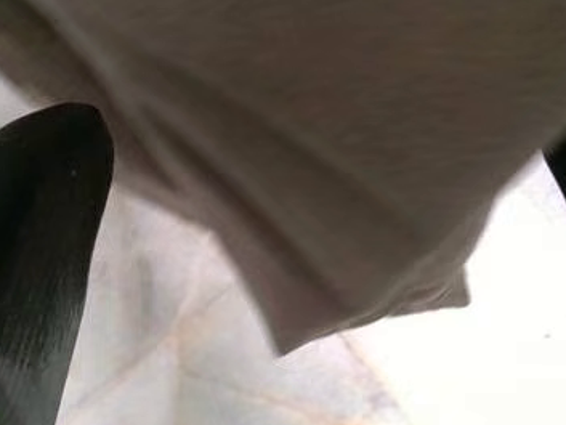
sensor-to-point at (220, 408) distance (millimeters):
687
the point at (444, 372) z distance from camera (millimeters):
690
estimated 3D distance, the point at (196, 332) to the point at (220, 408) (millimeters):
82
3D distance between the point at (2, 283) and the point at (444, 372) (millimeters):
677
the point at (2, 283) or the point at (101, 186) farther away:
point at (101, 186)
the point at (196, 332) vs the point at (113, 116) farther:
point at (196, 332)
